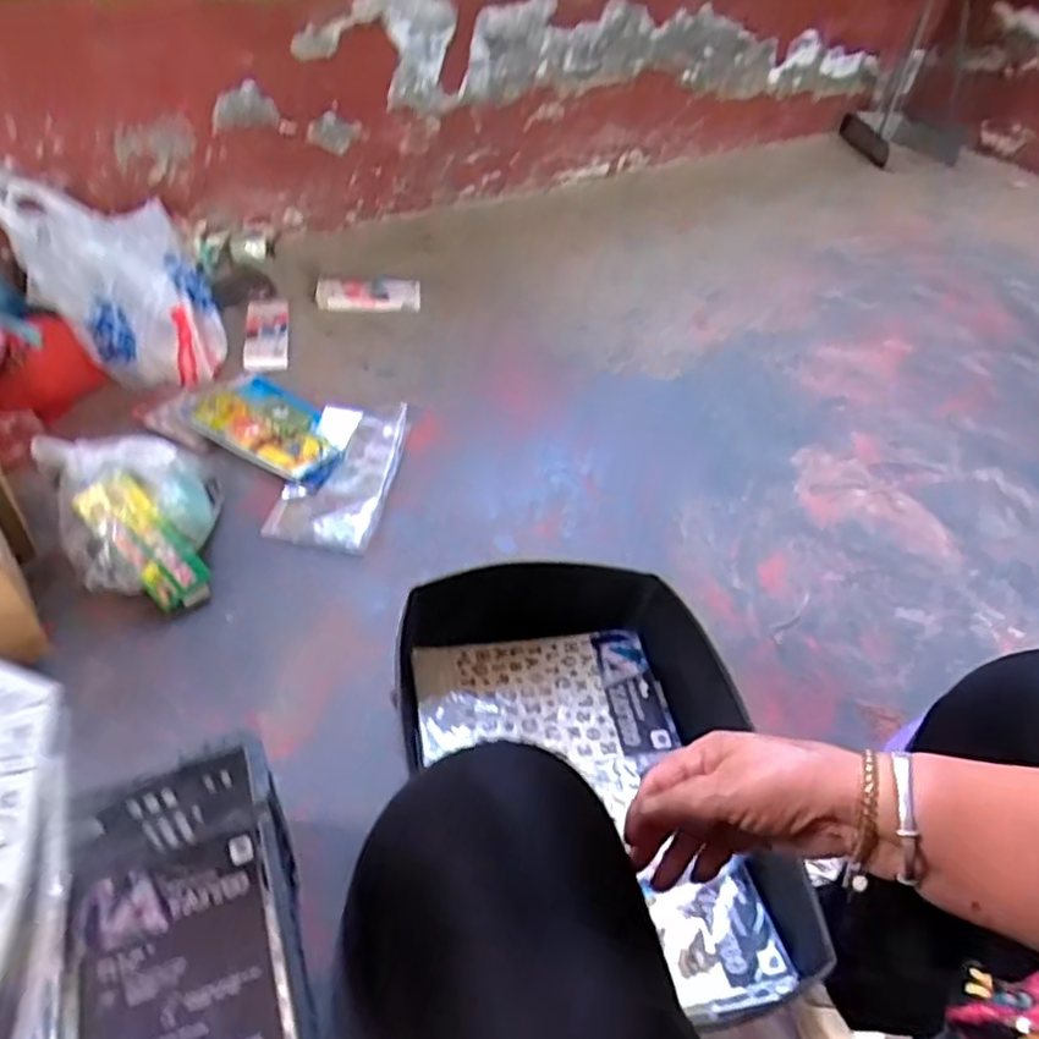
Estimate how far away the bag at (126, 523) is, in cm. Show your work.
Edges: (56, 508), (220, 508)
True size ≈ 21.7 cm
Apparent size = 220 − 56 = 164 px
Focal length ≈ 730 px
Distance = focal length × true size / apparent size = 730 × 21.7 / 164 = 96.6 cm
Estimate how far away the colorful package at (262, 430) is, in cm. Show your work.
Edges: (203, 392), (333, 464)
True size ≈ 24.9 cm
Apparent size = √((333 − 203)² + (464 − 392)²) = 149 px
Distance = focal length × true size / apparent size = 730 × 24.9 / 149 = 122.0 cm
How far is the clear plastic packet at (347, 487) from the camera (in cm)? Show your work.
Edges: (403, 403), (330, 550)
True size ≈ 26.2 cm
Apparent size = √((403 − 330)² + (550 − 403)²) = 164 px
Distance = focal length × true size / apparent size = 730 × 26.2 / 164 = 116.6 cm
